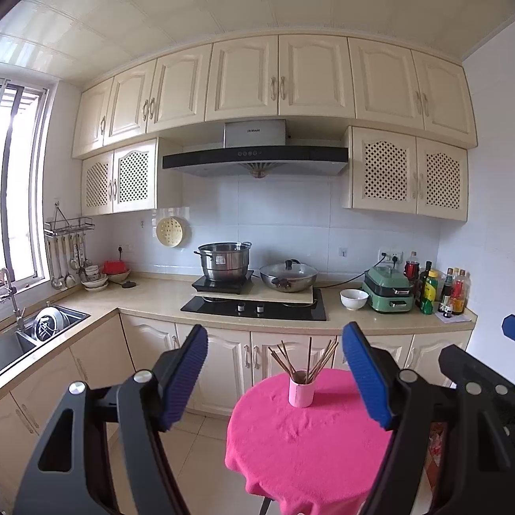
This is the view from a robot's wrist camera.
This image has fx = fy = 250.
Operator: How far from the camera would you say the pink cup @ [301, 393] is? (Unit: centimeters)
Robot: The camera is 69.0 cm from the pink cup @ [301, 393].
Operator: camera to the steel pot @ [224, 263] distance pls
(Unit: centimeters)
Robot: It's roughly 127.9 cm from the lens.
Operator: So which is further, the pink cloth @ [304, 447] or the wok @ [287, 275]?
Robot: The wok, by depth.
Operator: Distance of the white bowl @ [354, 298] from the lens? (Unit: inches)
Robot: It's about 51.8 in away.
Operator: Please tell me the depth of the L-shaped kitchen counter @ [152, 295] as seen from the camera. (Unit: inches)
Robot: It's 55.5 in away.
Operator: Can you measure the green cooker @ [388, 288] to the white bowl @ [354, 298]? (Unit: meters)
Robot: Just about 0.225 m.
